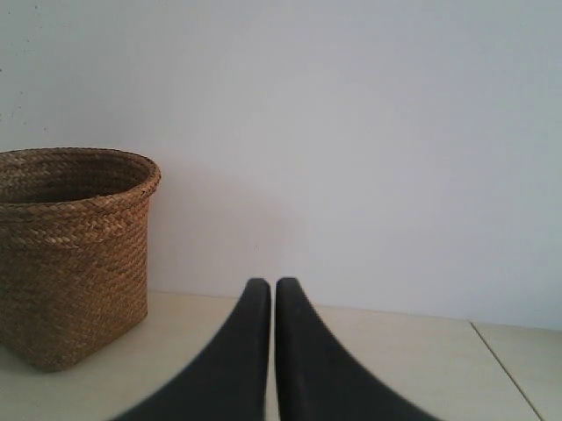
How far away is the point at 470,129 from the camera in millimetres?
630

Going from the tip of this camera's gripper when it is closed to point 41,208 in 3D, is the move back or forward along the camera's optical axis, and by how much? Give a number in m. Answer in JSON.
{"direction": "forward", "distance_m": 0.324}

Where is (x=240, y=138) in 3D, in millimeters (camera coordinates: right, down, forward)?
(-59, -80, 649)

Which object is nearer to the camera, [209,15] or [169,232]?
[209,15]

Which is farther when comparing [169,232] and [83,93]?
[169,232]

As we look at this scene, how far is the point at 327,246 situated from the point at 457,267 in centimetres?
21.6

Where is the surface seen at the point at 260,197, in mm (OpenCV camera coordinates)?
(-30, 10, 684)

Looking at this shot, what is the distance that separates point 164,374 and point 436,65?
1.806 feet

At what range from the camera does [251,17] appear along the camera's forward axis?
0.585 m

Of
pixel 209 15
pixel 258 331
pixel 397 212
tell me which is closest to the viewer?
pixel 258 331

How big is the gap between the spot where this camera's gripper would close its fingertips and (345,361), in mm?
45

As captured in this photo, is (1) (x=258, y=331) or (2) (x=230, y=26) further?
(2) (x=230, y=26)

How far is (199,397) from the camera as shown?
0.065m

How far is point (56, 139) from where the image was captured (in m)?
0.663

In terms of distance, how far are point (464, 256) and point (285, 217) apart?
0.298m

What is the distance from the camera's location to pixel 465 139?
0.636m

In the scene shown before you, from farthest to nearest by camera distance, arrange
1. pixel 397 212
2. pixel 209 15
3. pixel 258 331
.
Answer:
1. pixel 397 212
2. pixel 209 15
3. pixel 258 331

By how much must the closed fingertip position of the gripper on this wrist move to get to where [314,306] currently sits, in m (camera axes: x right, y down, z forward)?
(0.062, 0.169, 0.635)

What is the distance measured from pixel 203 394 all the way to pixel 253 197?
619 mm

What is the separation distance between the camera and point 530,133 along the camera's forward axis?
62.9 cm

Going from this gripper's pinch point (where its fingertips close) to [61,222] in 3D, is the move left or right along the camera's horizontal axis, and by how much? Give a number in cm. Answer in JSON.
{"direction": "left", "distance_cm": 23.2}

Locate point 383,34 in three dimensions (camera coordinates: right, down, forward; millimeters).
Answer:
(140, -212, 587)

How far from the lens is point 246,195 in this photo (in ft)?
2.242

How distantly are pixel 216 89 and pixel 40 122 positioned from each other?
10.69 inches

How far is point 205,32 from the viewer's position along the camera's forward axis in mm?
595

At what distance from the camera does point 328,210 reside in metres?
0.687

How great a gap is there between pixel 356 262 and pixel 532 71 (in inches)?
14.85
